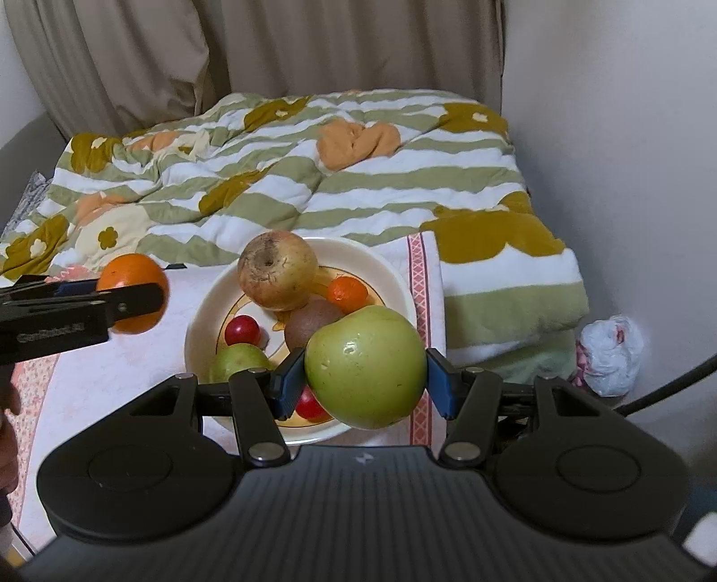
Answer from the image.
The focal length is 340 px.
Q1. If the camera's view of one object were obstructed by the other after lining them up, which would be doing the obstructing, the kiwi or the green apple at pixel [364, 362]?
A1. The green apple

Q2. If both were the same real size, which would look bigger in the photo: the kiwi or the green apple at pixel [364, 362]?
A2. The green apple

